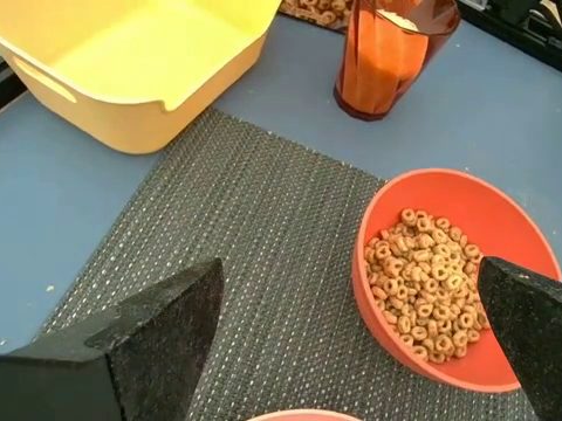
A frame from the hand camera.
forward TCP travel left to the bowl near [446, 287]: 0.131 metres.
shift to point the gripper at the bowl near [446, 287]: 0.076 metres right; 0.080 metres down.
